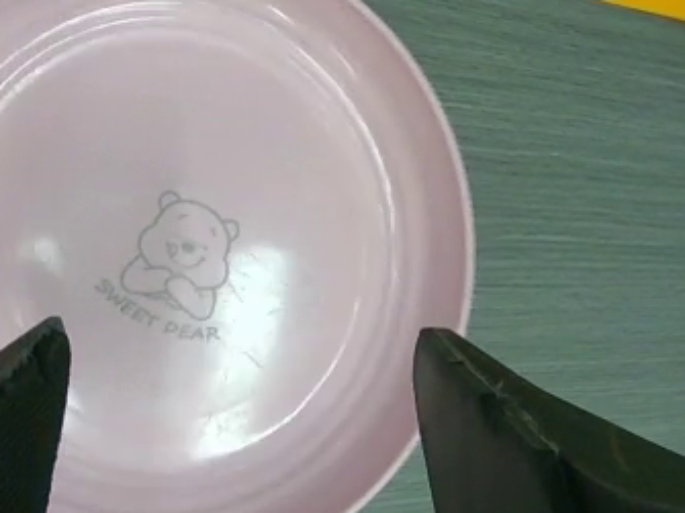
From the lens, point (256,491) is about 265 millimetres away.
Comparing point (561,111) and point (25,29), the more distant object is point (561,111).
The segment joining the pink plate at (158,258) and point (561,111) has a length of 192 millimetres.
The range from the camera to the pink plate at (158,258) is 257 millimetres.
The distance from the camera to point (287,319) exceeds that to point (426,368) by 134 millimetres.
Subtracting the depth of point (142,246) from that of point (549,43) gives 97 millimetres.
